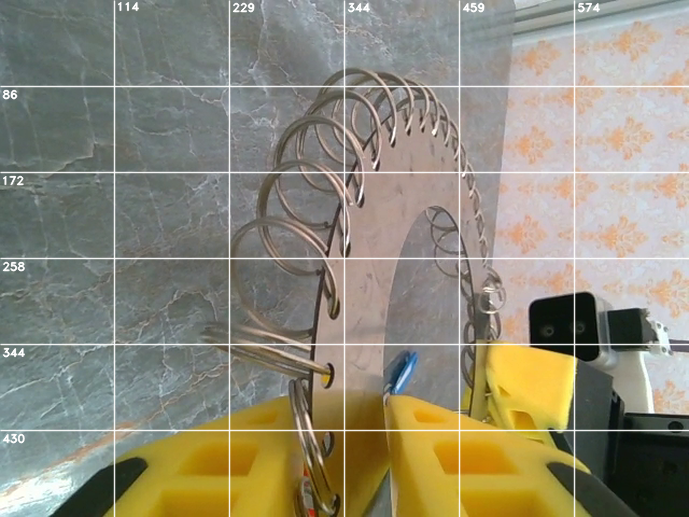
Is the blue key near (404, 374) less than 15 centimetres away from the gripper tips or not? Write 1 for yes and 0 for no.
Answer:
0
